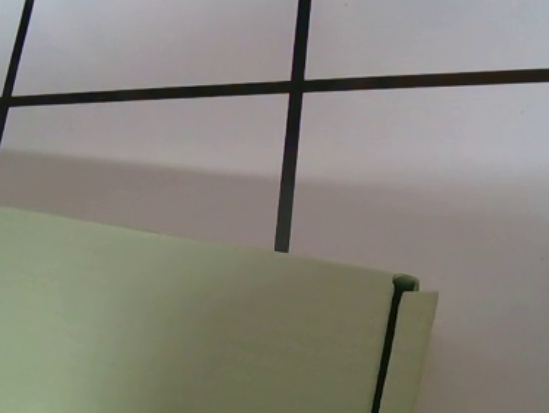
What's the depth of the panel seen at x=75, y=334 in this frame in cm?
Answer: I'd say 10.7 cm.
What's the depth to pixel x=72, y=288 in cm?
Answer: 11.1 cm.
How far away does pixel x=543, y=108 sit from the point where this was shot in cm?
Answer: Close to 15.0 cm.
Find the depth of pixel x=504, y=153. In cm, please.
Answer: It's roughly 14.9 cm from the lens.
